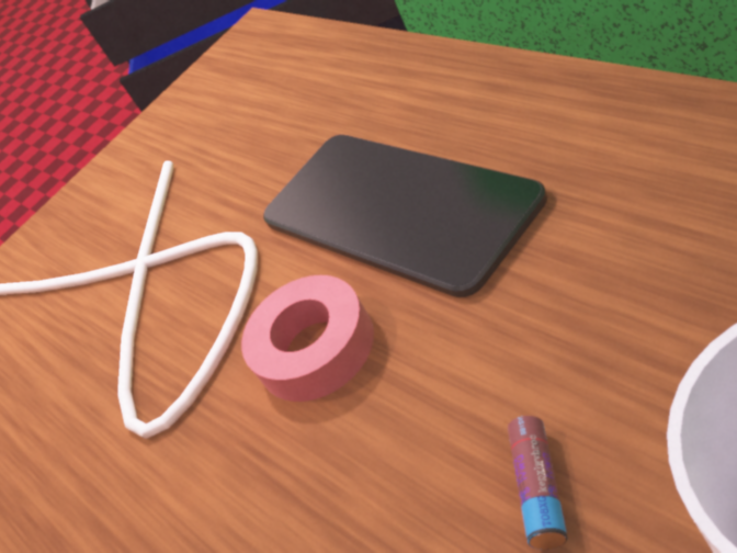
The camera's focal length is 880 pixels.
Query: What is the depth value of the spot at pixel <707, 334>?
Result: about 36.2 centimeters
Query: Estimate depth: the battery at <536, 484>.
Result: about 33.2 centimeters
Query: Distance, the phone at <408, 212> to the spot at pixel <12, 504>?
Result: about 25.6 centimeters
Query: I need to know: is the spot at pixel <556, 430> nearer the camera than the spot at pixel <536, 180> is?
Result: yes
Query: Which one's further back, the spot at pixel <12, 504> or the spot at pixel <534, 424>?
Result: the spot at pixel <12, 504>
